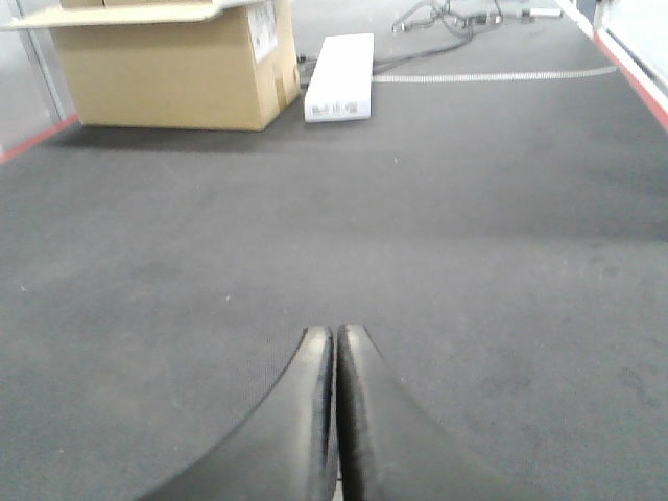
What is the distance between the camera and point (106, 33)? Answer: around 105.4 centimetres
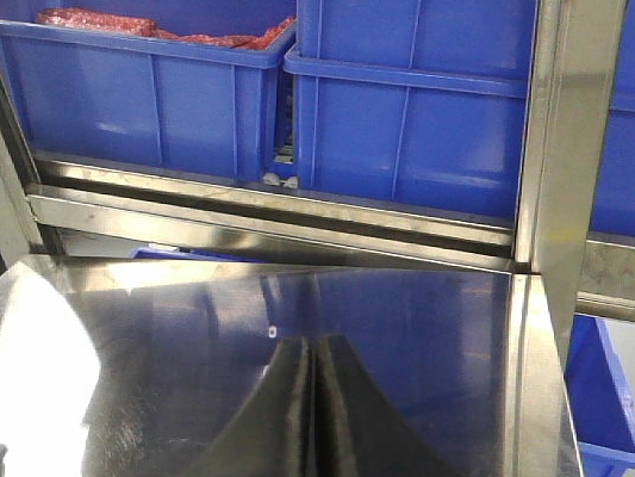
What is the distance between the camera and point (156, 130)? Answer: around 73.2 centimetres
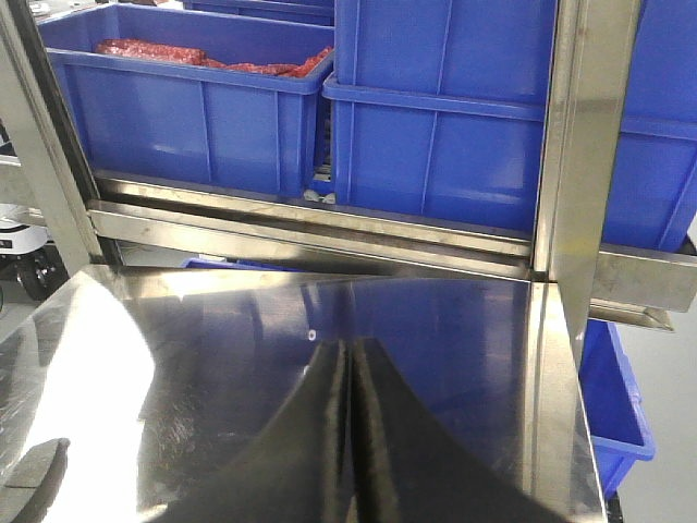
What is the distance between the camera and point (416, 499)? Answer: around 6.2 centimetres
